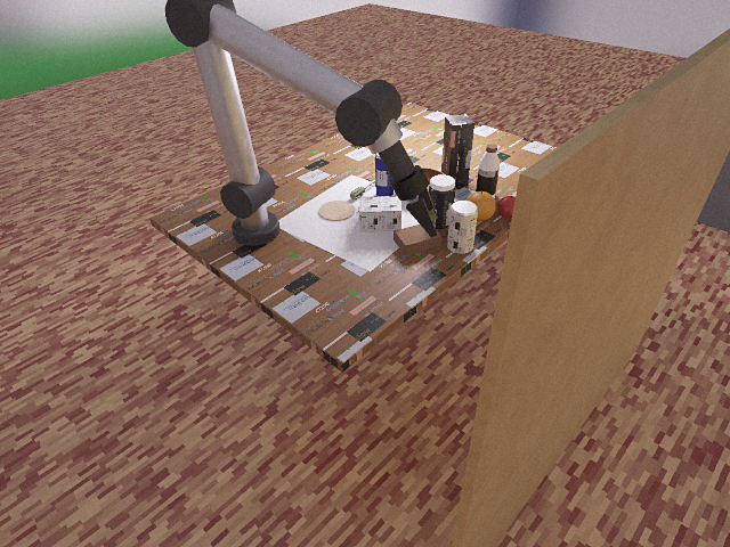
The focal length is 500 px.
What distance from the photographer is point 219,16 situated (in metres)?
0.982

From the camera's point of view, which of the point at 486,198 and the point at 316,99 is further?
the point at 486,198

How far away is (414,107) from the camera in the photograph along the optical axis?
2.017m

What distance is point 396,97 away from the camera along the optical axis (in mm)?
970

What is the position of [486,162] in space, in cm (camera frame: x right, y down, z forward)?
(33.8, -31.0, 138.3)

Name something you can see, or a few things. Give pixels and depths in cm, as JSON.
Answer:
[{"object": "box", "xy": [457, 148], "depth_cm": 143.0}, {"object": "jar", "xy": [441, 198], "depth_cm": 127.7}, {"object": "can", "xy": [462, 227], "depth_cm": 120.0}]

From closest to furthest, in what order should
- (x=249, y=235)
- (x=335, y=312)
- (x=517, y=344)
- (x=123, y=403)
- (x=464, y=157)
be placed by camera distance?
(x=517, y=344), (x=335, y=312), (x=249, y=235), (x=464, y=157), (x=123, y=403)

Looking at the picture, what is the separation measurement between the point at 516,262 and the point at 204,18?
81.1 centimetres

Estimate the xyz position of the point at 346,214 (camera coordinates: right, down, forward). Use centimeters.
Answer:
(-5.3, -16.6, 140.7)

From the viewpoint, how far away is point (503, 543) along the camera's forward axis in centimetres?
136.5

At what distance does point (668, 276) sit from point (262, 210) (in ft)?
4.263

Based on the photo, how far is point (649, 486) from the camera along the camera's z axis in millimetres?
1474

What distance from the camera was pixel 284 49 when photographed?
966mm

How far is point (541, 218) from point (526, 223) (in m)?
0.026

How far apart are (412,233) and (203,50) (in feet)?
2.074

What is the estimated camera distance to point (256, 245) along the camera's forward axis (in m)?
1.309

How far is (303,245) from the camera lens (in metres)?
1.308

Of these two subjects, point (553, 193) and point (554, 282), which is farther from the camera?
point (554, 282)
